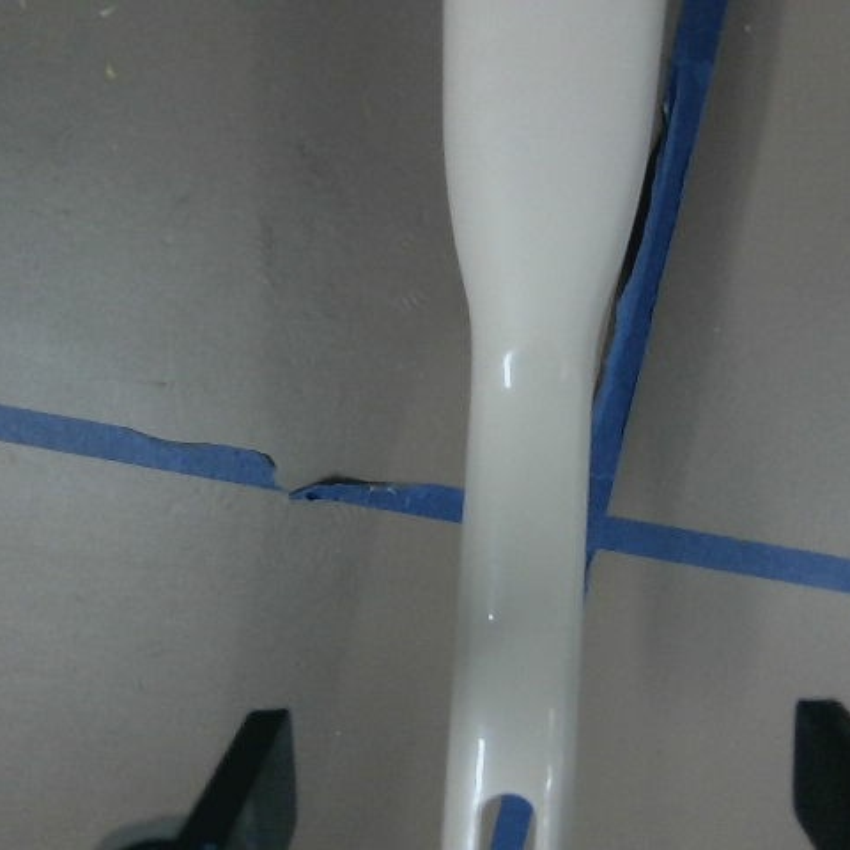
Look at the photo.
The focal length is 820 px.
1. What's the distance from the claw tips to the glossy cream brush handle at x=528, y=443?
2.3 in
